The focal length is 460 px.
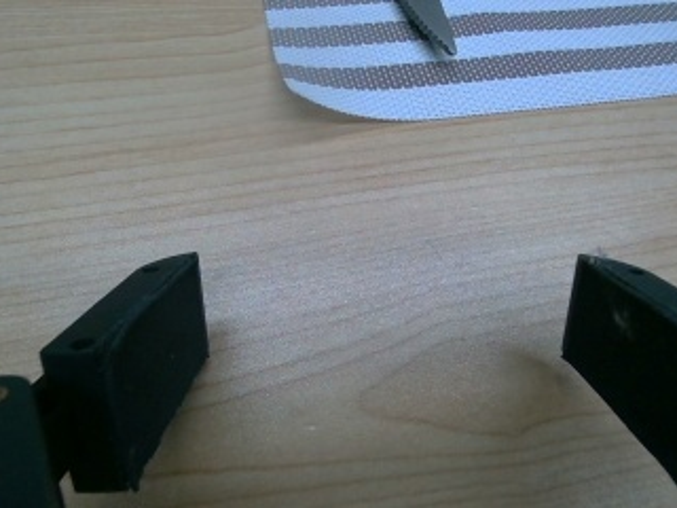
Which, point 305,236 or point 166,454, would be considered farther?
point 305,236

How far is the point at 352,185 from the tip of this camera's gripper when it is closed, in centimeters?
3.1

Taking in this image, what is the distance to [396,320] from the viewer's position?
0.109m

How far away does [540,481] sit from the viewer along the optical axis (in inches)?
3.69

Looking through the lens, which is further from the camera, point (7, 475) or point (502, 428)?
point (502, 428)

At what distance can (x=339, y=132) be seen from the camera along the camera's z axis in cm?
13.7

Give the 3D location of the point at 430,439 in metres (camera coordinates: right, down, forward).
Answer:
(0.019, 0.039, 0.097)

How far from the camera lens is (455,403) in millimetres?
100

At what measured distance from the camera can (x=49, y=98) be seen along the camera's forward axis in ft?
0.451

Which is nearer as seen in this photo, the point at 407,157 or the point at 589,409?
the point at 589,409

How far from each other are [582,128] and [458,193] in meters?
0.051

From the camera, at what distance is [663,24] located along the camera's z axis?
0.171 metres

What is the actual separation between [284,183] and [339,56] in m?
0.054

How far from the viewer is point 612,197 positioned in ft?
0.427

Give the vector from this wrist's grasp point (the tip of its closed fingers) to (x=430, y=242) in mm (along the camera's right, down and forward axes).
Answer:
(14, -11, 6)

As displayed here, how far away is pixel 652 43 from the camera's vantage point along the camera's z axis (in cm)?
16.5

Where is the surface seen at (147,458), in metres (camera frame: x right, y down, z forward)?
(-0.029, 0.031, 0.069)

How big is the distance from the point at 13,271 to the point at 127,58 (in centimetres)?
7.8

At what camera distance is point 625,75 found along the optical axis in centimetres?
15.6

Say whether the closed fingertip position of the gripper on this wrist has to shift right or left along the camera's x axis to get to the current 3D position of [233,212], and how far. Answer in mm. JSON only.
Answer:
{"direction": "left", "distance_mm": 38}

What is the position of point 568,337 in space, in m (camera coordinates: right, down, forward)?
(0.053, 0.019, 0.106)

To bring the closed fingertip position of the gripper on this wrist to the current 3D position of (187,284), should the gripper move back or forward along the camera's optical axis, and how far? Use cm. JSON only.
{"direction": "back", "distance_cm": 3.2}

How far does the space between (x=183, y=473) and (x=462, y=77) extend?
13.8cm

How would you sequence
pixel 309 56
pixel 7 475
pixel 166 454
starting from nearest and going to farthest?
pixel 7 475, pixel 166 454, pixel 309 56

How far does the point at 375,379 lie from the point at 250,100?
0.301ft

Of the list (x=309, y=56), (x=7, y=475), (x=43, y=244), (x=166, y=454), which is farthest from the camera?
(x=309, y=56)

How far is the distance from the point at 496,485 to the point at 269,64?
0.440 feet
